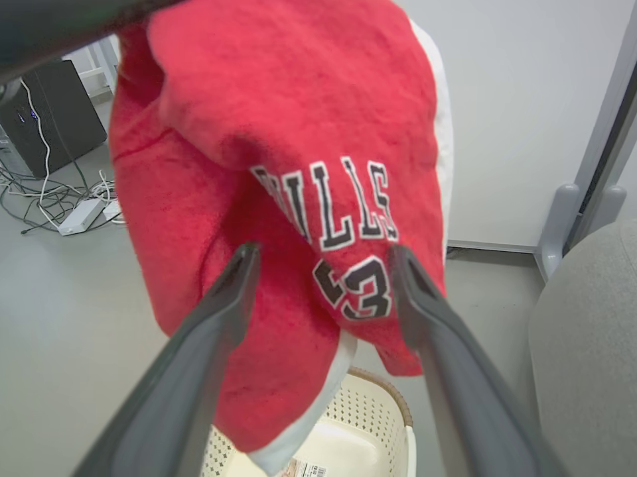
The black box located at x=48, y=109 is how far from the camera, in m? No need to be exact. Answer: The depth is 1.56 m.
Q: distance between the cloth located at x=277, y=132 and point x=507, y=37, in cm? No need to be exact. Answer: Around 59 cm, point to point.
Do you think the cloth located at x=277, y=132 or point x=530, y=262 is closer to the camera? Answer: The cloth located at x=277, y=132 is in front.
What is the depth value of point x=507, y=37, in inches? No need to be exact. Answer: Its depth is about 19 in.
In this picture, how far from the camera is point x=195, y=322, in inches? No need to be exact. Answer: It's about 3 in away.
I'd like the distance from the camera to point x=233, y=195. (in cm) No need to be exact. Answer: I'd estimate 10 cm.
